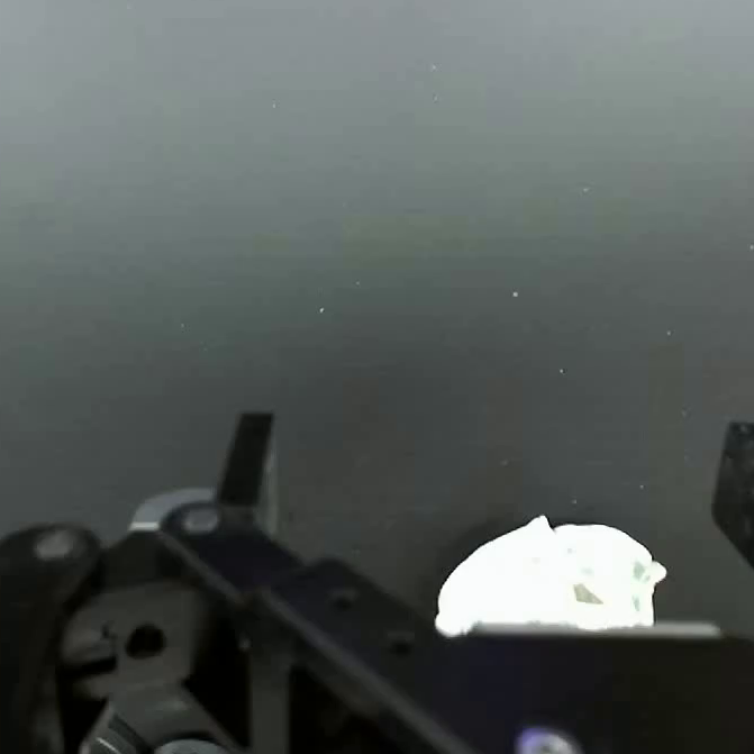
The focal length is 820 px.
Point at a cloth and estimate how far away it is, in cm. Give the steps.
Location: (552, 575)
Opposite edges: (448, 577), (665, 569)
Span in pixels = √((665 − 448)² + (577 − 569)²) = 217 px
True span ≈ 13.2 cm
Distance = focal length × true span / span in pixels = 820 × 13.2 / 217 = 49.9 cm
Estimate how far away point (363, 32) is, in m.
0.466
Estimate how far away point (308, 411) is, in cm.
54.0
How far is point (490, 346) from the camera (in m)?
0.524
